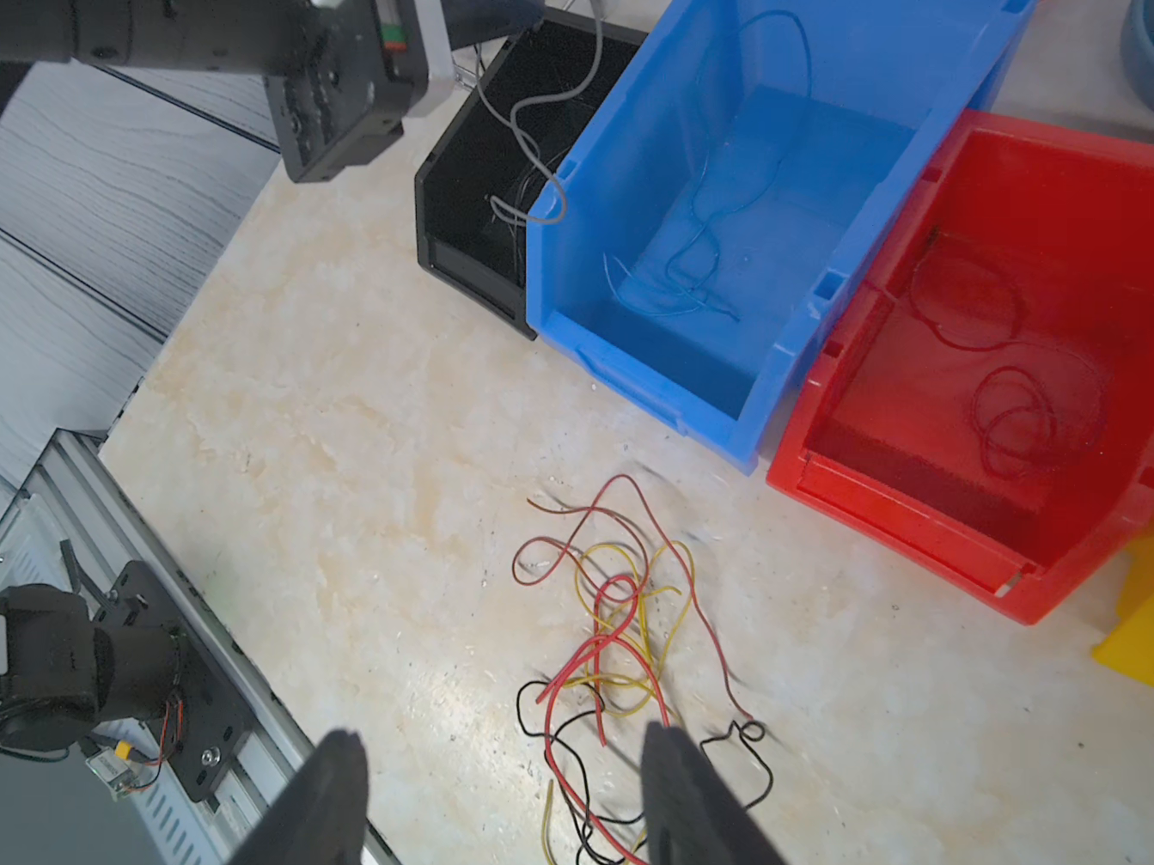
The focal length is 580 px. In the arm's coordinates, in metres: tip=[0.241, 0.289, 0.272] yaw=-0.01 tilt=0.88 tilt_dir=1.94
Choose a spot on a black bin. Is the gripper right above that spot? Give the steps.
Black bin: at (467, 228)
Where the gripper would land: (701, 662)
Offset right in the picture ≈ -0.138 m
Offset up in the picture ≈ 0.284 m
Picture right, in the arm's axes = (cos(yaw), sin(yaw)) = (cos(-0.01), sin(-0.01)) = (1.000, -0.010)
Picture up, in the arm's axes = (-sin(yaw), cos(yaw)) = (0.010, 1.000)
Move = offset right · picture right + offset up · picture up = -0.138 · (1.000, -0.010) + 0.284 · (0.010, 1.000) = (-0.135, 0.285) m
New position = tip + move = (0.241, 0.289) + (-0.135, 0.285) = (0.106, 0.574) m
Length of the move = √((-0.135)² + 0.285²) = 0.315 m
Lined up (within 0.02 m)? 0.315 ≥ 0.02, so no
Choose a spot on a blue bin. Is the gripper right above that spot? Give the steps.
Blue bin: at (839, 27)
Where the gripper would land: (701, 662)
Offset right in the picture ≈ 0.114 m
Offset up in the picture ≈ 0.313 m
Picture right, in the arm's axes = (cos(yaw), sin(yaw)) = (cos(-0.01), sin(-0.01)) = (1.000, -0.010)
Picture up, in the arm's axes = (-sin(yaw), cos(yaw)) = (0.010, 1.000)
Move = offset right · picture right + offset up · picture up = 0.114 · (1.000, -0.010) + 0.313 · (0.010, 1.000) = (0.117, 0.312) m
New position = tip + move = (0.241, 0.289) + (0.117, 0.312) = (0.358, 0.601) m
Length of the move = √(0.117² + 0.312²) = 0.333 m
Lined up (within 0.02 m)? 0.333 ≥ 0.02, so no
